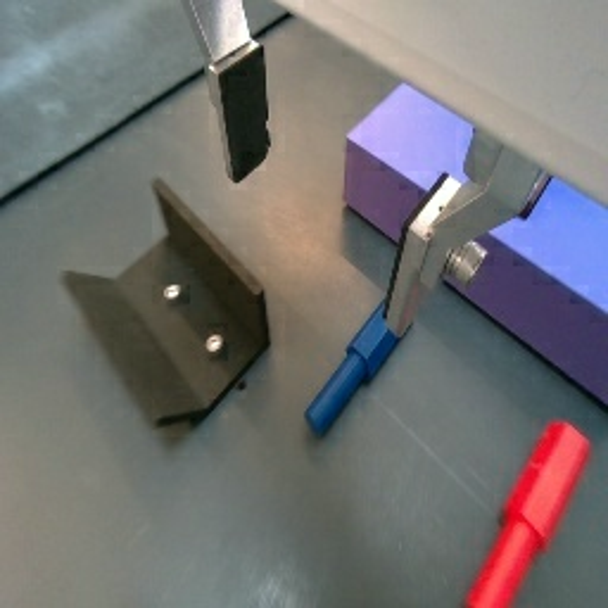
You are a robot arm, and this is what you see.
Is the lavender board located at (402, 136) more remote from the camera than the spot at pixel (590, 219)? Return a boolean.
True
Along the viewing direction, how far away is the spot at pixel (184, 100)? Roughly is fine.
About 42 centimeters from the camera.
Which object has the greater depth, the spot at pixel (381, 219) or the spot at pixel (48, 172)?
The spot at pixel (48, 172) sits farther back.
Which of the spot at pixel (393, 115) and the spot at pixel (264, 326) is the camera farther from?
The spot at pixel (393, 115) lies farther out.
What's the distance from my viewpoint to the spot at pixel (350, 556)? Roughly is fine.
Maybe 20 centimeters.
